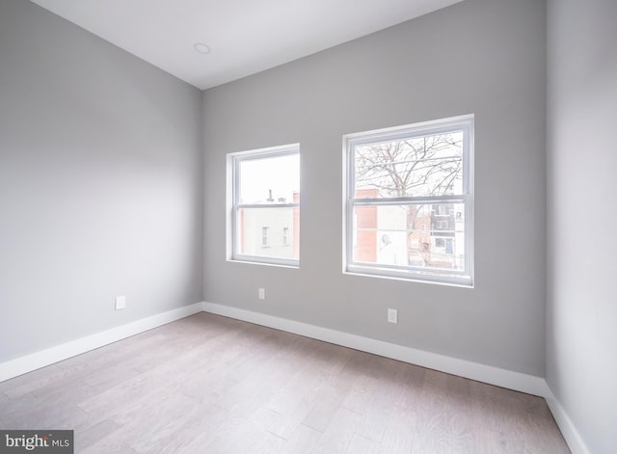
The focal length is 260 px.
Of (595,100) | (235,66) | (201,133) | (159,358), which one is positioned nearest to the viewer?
(595,100)

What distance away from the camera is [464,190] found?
2121 millimetres

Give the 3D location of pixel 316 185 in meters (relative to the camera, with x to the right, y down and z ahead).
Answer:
(0.08, -0.43, 2.68)

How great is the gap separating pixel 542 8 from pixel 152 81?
3.55m

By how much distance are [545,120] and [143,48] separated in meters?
3.60

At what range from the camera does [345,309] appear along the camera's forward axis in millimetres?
2520

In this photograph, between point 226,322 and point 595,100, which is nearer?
point 595,100

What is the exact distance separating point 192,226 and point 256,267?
1090 mm

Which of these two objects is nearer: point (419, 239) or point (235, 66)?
point (419, 239)

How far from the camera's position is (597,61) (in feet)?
3.97

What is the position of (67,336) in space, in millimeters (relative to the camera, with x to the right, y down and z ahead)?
(-2116, 963, 2275)

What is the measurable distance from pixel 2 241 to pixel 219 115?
7.83 ft

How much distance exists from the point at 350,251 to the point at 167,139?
2513mm

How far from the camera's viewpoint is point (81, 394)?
5.87ft

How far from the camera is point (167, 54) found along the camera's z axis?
9.02ft

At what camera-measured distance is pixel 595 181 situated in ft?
4.03

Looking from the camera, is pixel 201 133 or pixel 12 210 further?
pixel 201 133

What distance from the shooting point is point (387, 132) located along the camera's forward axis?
241 cm

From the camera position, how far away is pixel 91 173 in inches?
96.2

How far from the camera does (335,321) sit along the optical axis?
2.58 metres

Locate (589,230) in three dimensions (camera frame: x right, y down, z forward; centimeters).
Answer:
(137, 2, 127)

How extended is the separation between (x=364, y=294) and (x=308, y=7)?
2489 mm

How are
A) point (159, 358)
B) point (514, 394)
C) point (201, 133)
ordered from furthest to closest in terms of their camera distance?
point (201, 133) > point (159, 358) > point (514, 394)
